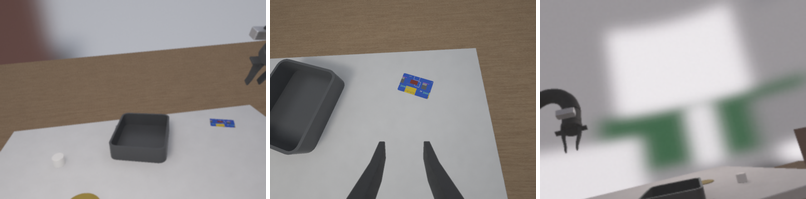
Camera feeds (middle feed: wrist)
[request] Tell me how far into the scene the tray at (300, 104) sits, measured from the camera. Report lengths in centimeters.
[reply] 36.9
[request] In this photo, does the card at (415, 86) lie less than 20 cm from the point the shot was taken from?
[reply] no
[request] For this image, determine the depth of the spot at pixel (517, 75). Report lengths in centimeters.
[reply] 114.5
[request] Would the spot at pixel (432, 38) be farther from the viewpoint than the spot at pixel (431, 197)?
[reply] yes
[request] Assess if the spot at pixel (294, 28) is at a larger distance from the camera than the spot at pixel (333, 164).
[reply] yes
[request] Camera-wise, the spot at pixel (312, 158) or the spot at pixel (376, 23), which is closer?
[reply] spot at pixel (312, 158)
